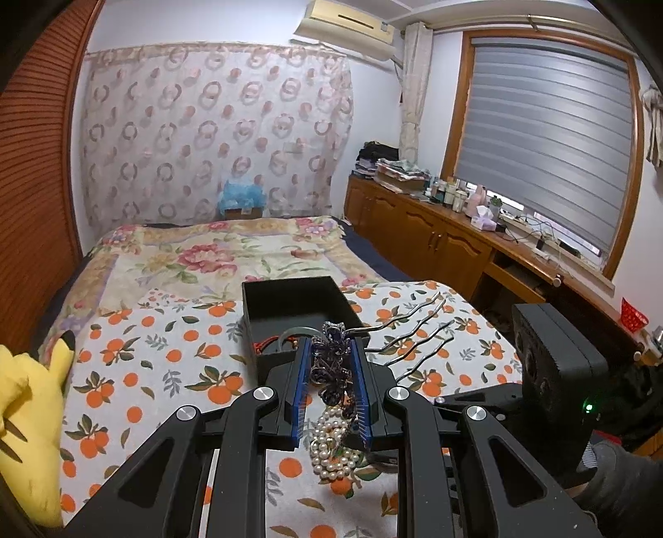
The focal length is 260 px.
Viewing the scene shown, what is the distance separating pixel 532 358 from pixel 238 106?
7.094 feet

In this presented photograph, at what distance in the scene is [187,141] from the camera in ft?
4.891

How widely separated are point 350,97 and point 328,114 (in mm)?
274

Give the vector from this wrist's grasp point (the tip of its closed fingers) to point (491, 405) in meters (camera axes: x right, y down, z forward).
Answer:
(0.117, 0.055, 0.011)

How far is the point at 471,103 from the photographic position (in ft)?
4.711

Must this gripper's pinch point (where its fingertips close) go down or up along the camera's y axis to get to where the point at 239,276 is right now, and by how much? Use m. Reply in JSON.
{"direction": "up", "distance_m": 0.057}

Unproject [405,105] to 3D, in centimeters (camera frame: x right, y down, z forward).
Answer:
(66.2, -156.4, 179.0)

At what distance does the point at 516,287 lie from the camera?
1.055m

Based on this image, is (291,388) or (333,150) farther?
(333,150)

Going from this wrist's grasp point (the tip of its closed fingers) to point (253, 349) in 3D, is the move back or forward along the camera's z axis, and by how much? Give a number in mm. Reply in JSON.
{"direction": "forward", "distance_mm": 108}

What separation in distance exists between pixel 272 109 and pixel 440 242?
5.317 feet

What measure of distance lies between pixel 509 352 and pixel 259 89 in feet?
7.159

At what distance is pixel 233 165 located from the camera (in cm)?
178.6

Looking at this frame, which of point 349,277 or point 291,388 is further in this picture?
point 349,277

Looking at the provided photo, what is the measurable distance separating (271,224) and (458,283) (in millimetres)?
1153

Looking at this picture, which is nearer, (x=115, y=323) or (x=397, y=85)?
(x=115, y=323)

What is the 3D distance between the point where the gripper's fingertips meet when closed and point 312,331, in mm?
209

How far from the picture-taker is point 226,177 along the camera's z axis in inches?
71.38

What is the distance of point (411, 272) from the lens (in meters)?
1.747

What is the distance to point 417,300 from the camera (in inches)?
18.16

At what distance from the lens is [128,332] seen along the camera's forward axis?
0.270m

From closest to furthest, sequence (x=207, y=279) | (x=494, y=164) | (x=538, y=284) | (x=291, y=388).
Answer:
(x=291, y=388)
(x=207, y=279)
(x=538, y=284)
(x=494, y=164)

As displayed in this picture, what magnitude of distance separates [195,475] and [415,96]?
2479 millimetres

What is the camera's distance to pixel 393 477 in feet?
0.618

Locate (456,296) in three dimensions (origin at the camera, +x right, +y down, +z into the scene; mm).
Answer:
(267, 30, 498)

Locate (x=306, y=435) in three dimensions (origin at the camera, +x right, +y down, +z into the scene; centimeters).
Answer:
(-2.5, 15.3, 22.1)

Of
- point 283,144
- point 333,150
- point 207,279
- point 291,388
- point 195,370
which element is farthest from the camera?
point 333,150
